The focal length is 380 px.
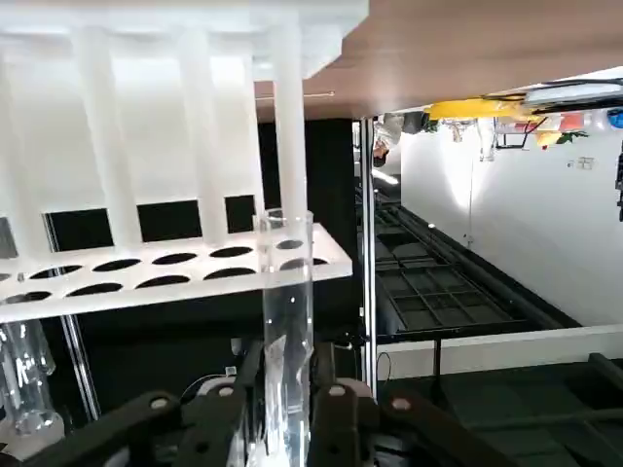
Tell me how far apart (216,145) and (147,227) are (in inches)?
52.44

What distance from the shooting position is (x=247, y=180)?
0.556ft

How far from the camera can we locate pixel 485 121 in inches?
38.19

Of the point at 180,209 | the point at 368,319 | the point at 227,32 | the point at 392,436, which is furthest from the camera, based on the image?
the point at 368,319

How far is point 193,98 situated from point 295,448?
0.429 feet

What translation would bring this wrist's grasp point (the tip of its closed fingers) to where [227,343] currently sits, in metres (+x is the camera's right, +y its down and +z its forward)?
(-0.331, 0.365, 1.334)

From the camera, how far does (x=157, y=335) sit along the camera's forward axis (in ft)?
4.754

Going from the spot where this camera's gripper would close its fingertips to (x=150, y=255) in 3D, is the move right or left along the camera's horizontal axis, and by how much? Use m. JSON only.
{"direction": "left", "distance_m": 0.074}

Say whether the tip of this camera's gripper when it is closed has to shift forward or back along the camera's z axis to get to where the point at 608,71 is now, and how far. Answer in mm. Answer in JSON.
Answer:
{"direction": "forward", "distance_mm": 240}

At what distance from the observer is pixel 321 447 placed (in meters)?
0.078

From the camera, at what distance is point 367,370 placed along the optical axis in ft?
4.986

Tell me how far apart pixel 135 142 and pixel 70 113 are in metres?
0.026

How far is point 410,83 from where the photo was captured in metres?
0.359

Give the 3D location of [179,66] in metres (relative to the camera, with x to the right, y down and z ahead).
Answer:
(-0.047, -0.061, 0.133)

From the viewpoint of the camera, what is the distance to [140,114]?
0.519 ft

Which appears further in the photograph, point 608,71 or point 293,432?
point 608,71

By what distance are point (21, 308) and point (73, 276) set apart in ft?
0.108

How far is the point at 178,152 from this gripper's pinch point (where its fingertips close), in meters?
0.102

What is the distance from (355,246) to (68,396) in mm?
1215

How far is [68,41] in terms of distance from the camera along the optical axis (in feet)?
0.422

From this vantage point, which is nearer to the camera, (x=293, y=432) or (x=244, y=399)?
(x=244, y=399)

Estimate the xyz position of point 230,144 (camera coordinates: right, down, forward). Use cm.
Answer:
(-3.7, -4.2, 16.6)

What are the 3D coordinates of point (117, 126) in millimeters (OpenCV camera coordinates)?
(-70, -40, 134)

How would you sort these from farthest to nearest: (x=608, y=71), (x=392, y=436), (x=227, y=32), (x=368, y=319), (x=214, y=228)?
(x=368, y=319)
(x=608, y=71)
(x=214, y=228)
(x=227, y=32)
(x=392, y=436)

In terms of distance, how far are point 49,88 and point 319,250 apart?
128mm

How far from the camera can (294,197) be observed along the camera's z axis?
0.425 feet

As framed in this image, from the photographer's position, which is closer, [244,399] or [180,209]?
[244,399]
